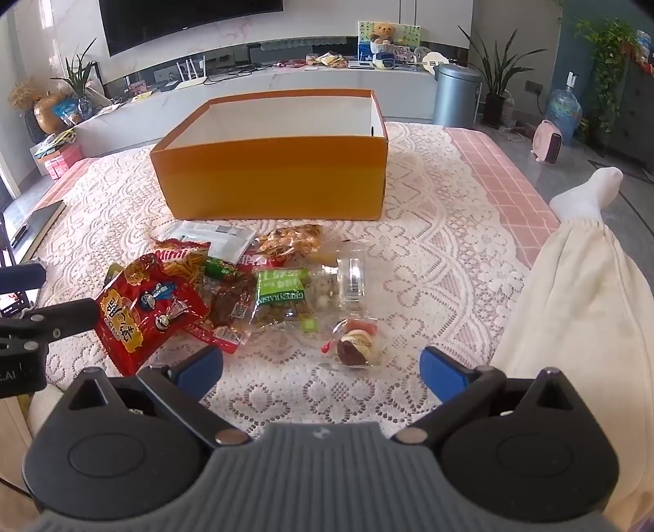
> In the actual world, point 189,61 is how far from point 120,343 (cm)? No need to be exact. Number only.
200
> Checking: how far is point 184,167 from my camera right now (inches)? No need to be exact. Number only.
13
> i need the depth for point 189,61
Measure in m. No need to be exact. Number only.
1.48
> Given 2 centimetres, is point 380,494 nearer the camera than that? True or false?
False
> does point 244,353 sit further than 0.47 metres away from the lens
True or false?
False
